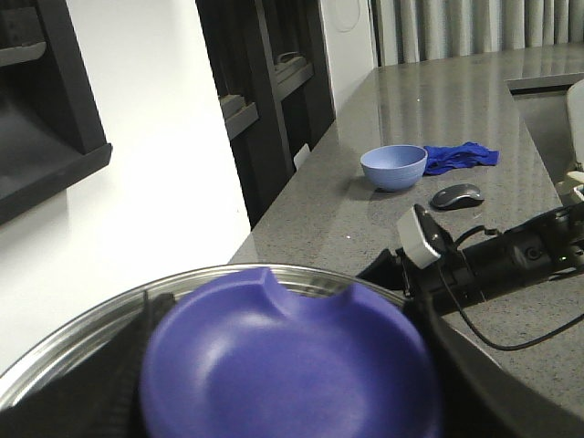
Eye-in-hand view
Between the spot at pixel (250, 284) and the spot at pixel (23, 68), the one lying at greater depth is the spot at pixel (23, 68).
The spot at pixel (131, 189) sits 59.6 cm from the camera.
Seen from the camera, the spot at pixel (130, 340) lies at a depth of 8.3 cm.
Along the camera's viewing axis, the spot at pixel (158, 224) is 64.7 cm out.
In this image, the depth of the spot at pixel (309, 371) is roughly 8.5 cm.
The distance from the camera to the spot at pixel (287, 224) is 93.0 cm.
